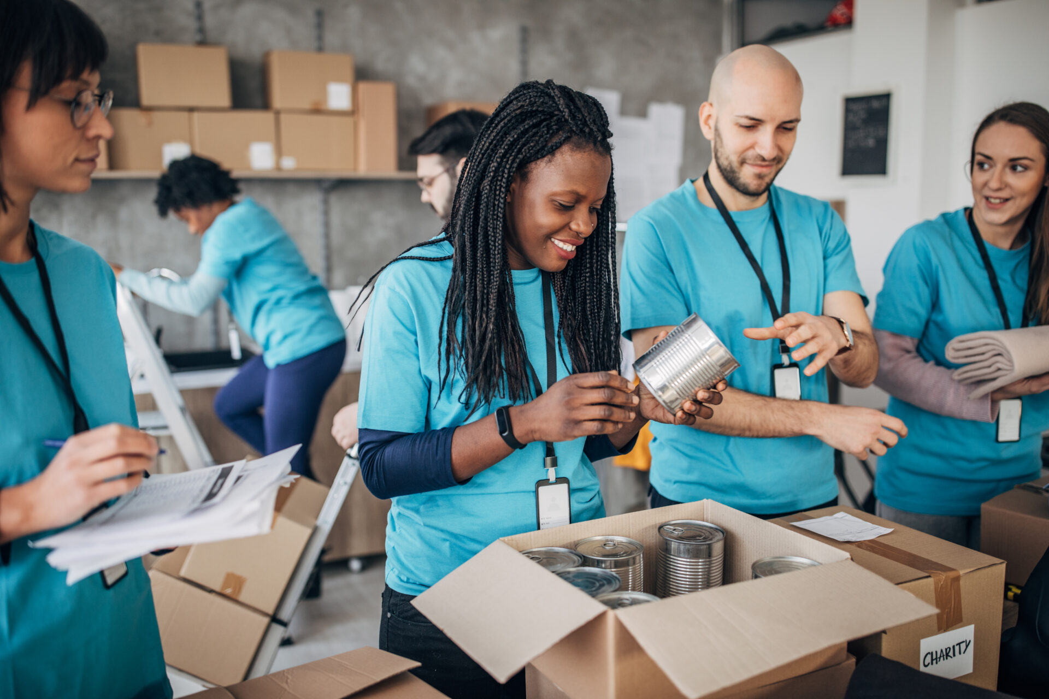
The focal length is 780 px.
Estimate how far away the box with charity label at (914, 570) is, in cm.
110.8
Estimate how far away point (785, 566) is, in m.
0.998
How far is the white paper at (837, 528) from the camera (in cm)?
126.9
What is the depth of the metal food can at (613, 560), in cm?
102.3
